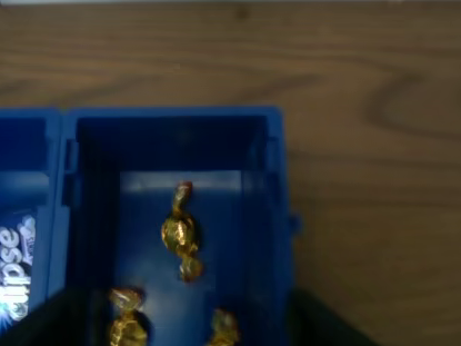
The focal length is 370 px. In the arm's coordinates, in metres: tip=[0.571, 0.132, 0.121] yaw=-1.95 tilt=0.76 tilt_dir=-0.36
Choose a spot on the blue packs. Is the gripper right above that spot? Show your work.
Blue packs: pixel (2, 274)
Where the gripper would land: (194, 282)
Gap right in the picture ≈ -0.108 m
Gap up in the picture ≈ 0.002 m
Picture right, in the arm's axes = (cos(yaw), sin(yaw)) = (cos(-1.95), sin(-1.95)) = (-0.370, -0.929)
Picture up, in the arm's axes = (-sin(yaw), cos(yaw)) = (0.929, -0.370)
Move = gap right × picture right + gap up × picture up = -0.108 × (-0.370, -0.929) + 0.002 × (0.929, -0.370) = (0.042, 0.100) m
Goal = tip + move = (0.571, 0.132) + (0.042, 0.100) = (0.613, 0.232) m
Length of the move = √(0.042² + 0.100²) = 0.108 m
Lined up (within 0.02 m)? 0.108 ≥ 0.02, so no
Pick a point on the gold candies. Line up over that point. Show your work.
Gold candies: pixel (181, 231)
Where the gripper would land: (194, 282)
Gap right in the picture ≈ -0.009 m
Gap up in the picture ≈ 0.030 m
Picture right, in the arm's axes = (cos(yaw), sin(yaw)) = (cos(-1.95), sin(-1.95)) = (-0.370, -0.929)
Picture up, in the arm's axes = (-sin(yaw), cos(yaw)) = (0.929, -0.370)
Move = gap right × picture right + gap up × picture up = -0.009 × (-0.370, -0.929) + 0.030 × (0.929, -0.370) = (0.031, -0.003) m
Goal = tip + move = (0.571, 0.132) + (0.031, -0.003) = (0.602, 0.129) m
Length of the move = √(0.031² + (-0.003)²) = 0.031 m
Already lined up (within 0.02 m)? 0.031 ≥ 0.02, so no
